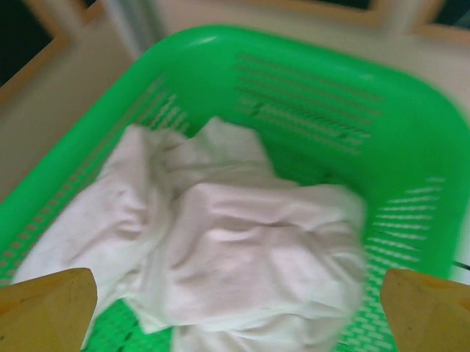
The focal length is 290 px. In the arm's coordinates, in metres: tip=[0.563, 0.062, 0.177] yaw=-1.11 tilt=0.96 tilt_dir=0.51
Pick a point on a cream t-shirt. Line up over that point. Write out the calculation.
Cream t-shirt: at (242, 250)
Going straight down, the gripper lands at: (249, 309)
Gap right in the picture ≈ -0.004 m
Gap up in the picture ≈ 0.040 m
Picture right, in the arm's axes = (cos(yaw), sin(yaw)) = (cos(-1.11), sin(-1.11)) = (0.445, -0.896)
Picture up, in the arm's axes = (-sin(yaw), cos(yaw)) = (0.896, 0.445)
Move = gap right × picture right + gap up × picture up = -0.004 × (0.445, -0.896) + 0.040 × (0.896, 0.445) = (0.034, 0.021) m
Goal = tip + move = (0.563, 0.062) + (0.034, 0.021) = (0.597, 0.083) m
Length of the move = √(0.034² + 0.021²) = 0.040 m
Already lined up (within 0.02 m)? 0.040 ≥ 0.02, so no
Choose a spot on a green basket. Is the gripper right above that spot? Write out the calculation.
Green basket: at (330, 81)
Going straight down, the gripper lands at: (249, 309)
Gap right in the picture ≈ 0.073 m
Gap up in the picture ≈ 0.172 m
Picture right, in the arm's axes = (cos(yaw), sin(yaw)) = (cos(-1.11), sin(-1.11)) = (0.445, -0.896)
Picture up, in the arm's axes = (-sin(yaw), cos(yaw)) = (0.896, 0.445)
Move = gap right × picture right + gap up × picture up = 0.073 × (0.445, -0.896) + 0.172 × (0.896, 0.445) = (0.187, 0.011) m
Goal = tip + move = (0.563, 0.062) + (0.187, 0.011) = (0.750, 0.073) m
Length of the move = √(0.187² + 0.011²) = 0.187 m
Lined up (within 0.02 m)? 0.187 ≥ 0.02, so no
